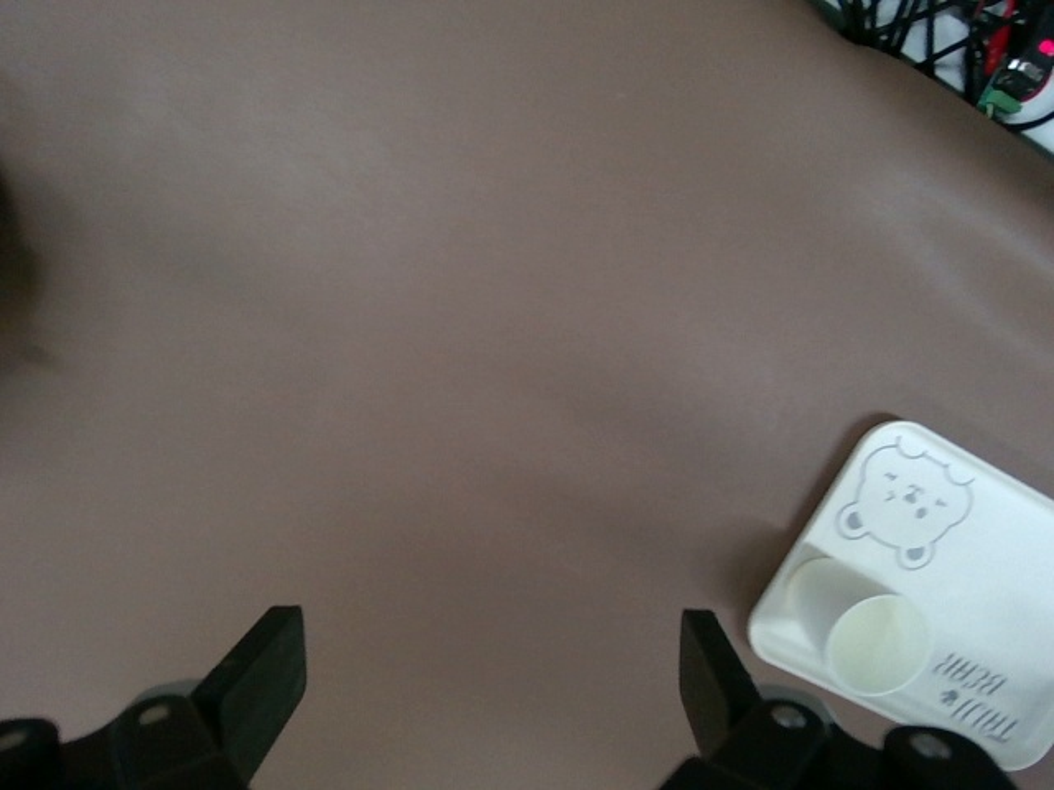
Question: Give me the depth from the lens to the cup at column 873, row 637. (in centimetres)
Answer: The camera is 42.9 centimetres from the cup at column 873, row 637.

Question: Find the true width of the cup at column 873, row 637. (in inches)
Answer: Close to 2.5 inches.

